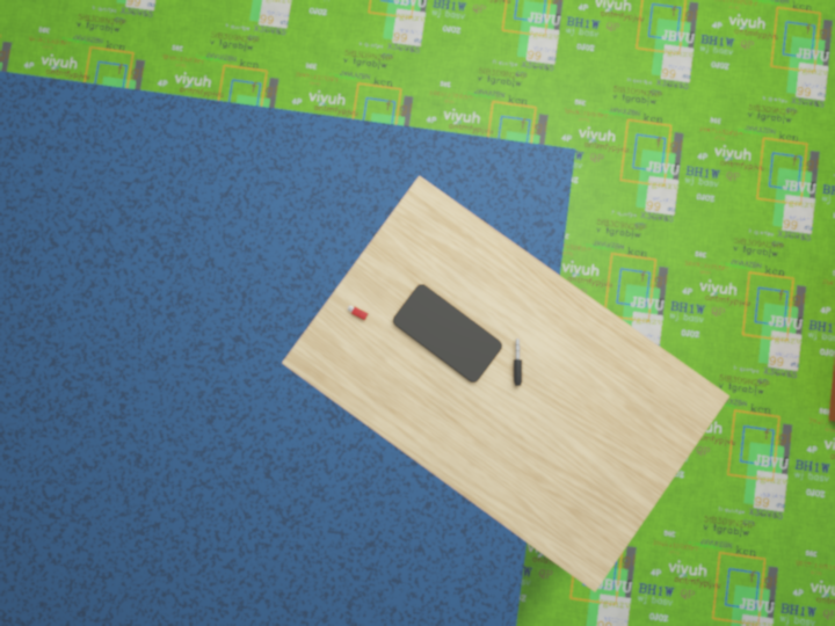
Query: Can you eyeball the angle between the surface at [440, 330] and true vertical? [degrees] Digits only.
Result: 90
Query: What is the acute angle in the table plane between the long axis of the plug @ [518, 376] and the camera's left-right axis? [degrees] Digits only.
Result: 90
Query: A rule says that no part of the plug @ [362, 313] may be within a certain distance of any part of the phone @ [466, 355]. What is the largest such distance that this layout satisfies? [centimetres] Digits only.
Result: 3.5
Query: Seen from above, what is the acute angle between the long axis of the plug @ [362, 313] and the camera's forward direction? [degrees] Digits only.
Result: 63
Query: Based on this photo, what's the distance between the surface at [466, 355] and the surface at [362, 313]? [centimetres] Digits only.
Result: 16.0
